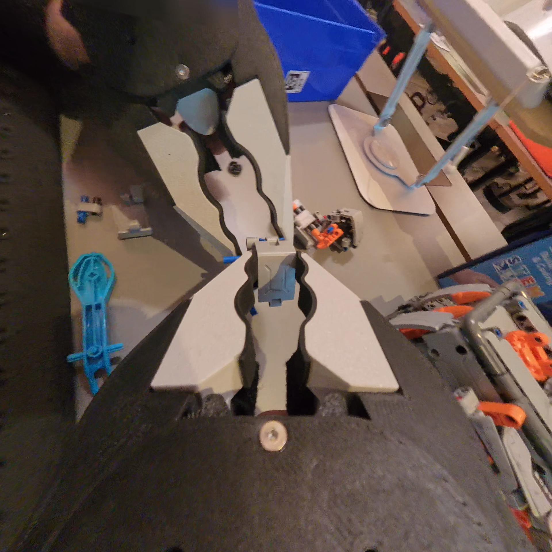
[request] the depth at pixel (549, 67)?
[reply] 200 mm
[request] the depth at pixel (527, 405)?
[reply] 118 mm
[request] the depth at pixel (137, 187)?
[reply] 202 mm
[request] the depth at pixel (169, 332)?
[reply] 78 mm
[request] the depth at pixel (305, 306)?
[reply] 107 mm
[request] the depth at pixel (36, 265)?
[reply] 148 mm
